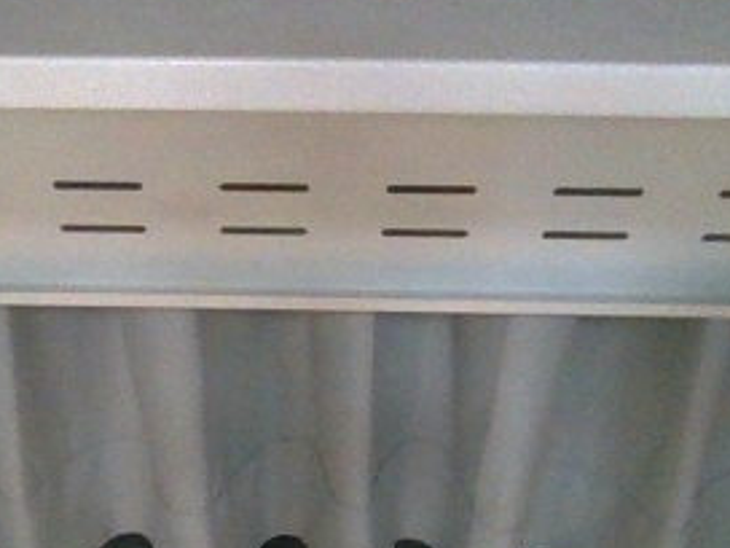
What's the distance from my viewpoint to the spot at (87, 57)? Measure in m. Round it. Answer in JSON.
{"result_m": 0.35}

Find the depth of the spot at (68, 269). Measure in m. Round it. Answer in JSON.
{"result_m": 0.60}

For this image, determine the depth of the spot at (143, 294). Measure in m. Round it. Answer in JSON.
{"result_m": 0.61}

How far does the spot at (68, 269) sit from the spot at (369, 4)? Measure in m. Round it. Answer in JSON.
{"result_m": 0.27}

Which one's nearer, the spot at (393, 302) or the spot at (570, 527)? Answer in JSON.
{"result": "spot at (393, 302)"}

The spot at (111, 546) closer than the spot at (369, 4)? Answer in JSON.
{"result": false}

Work out how far the spot at (393, 302) is from the spot at (87, 57). Measure in m. Round it. Answer in JSON.
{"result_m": 0.31}

